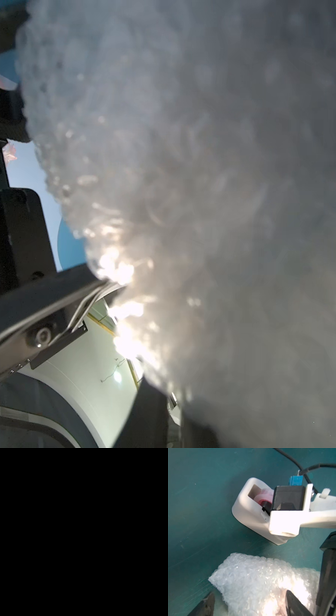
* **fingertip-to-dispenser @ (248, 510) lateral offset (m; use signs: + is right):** -0.004
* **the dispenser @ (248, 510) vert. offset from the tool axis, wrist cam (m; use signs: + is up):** 0.055
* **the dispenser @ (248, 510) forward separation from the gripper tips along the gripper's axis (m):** 0.074
